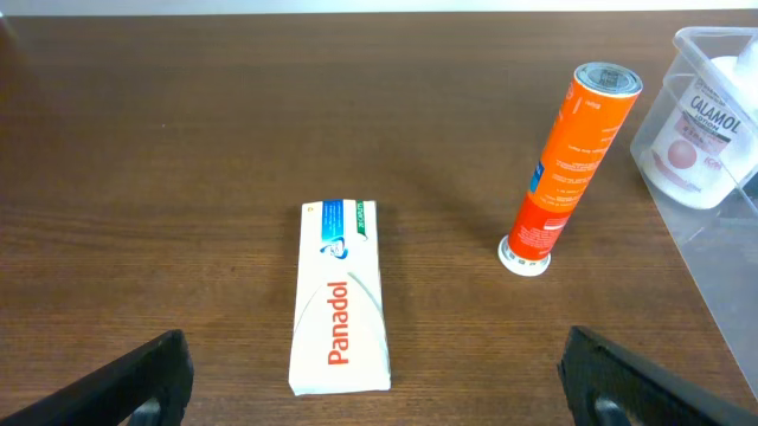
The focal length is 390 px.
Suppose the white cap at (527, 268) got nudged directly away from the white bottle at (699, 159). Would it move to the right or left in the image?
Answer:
left
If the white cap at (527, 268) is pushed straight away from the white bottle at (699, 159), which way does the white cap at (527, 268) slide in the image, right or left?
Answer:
left
